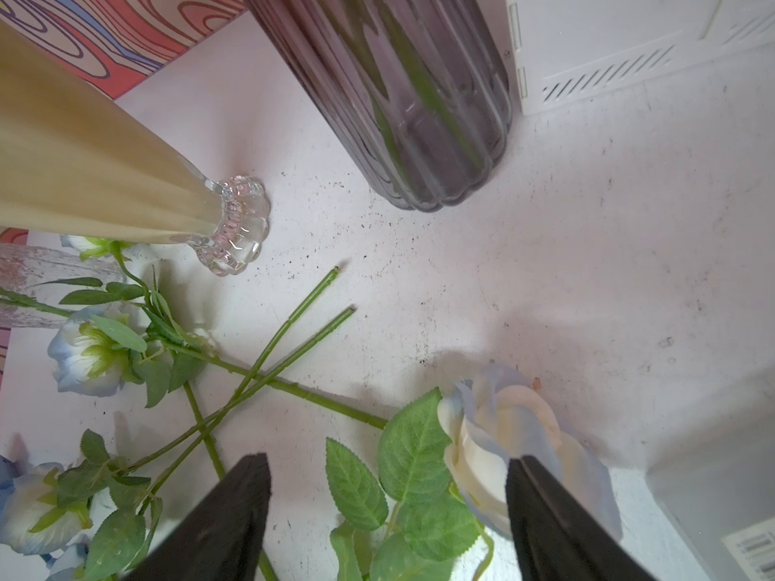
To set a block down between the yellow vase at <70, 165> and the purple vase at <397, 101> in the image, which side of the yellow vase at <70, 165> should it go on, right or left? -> right
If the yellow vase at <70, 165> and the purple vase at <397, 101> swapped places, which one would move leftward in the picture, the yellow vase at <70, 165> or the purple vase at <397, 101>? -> the purple vase
